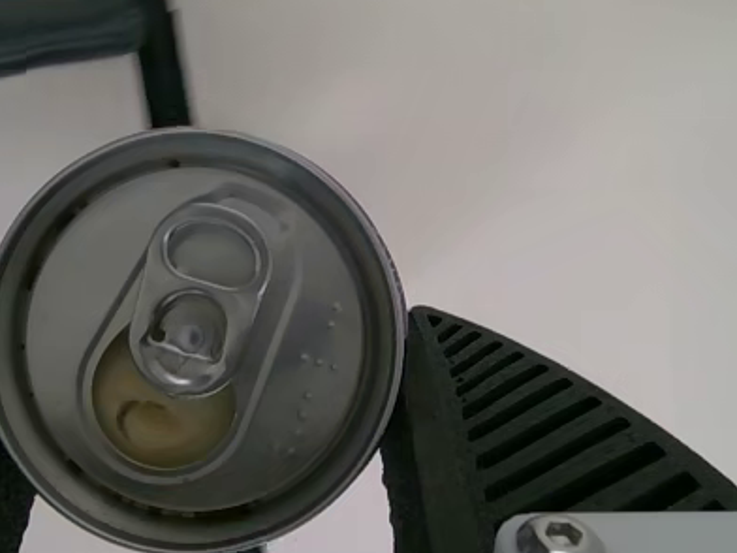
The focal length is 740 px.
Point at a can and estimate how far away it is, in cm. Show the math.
Pixel: (188, 341)
Opposite edges: (166, 551), (213, 133)
Apparent size = √((213 − 166)² + (551 − 133)²) = 421 px
Physical size ≈ 5.5 cm
Depth = focal length × physical size ÷ apparent size = 740 × 5.5 ÷ 421 = 9.7 cm
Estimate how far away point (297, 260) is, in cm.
10.0
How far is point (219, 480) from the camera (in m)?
0.10
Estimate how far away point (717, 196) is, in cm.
27.1
